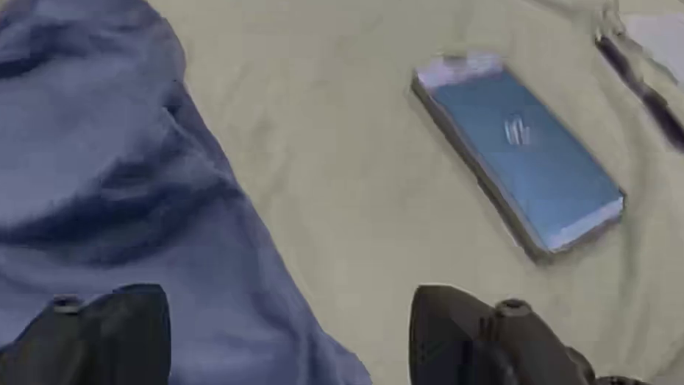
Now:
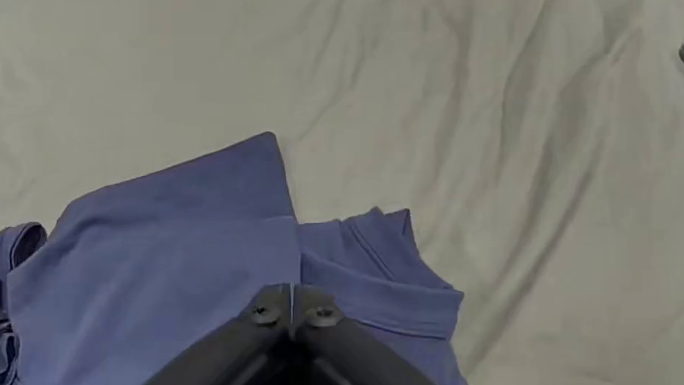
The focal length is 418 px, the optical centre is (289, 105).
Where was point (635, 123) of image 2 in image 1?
[334, 144]
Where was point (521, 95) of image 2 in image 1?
[220, 116]
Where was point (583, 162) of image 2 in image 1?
[265, 182]
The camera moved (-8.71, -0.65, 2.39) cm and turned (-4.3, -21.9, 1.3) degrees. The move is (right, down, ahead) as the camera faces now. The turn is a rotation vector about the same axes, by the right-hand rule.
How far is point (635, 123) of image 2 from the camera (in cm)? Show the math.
Match in image 1: (334, 144)
Lens distortion: too large to triangulate
Depth: about 19.0 cm
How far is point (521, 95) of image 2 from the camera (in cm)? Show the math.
Match in image 1: (220, 116)
Lens distortion: too large to triangulate
Depth: about 23.5 cm
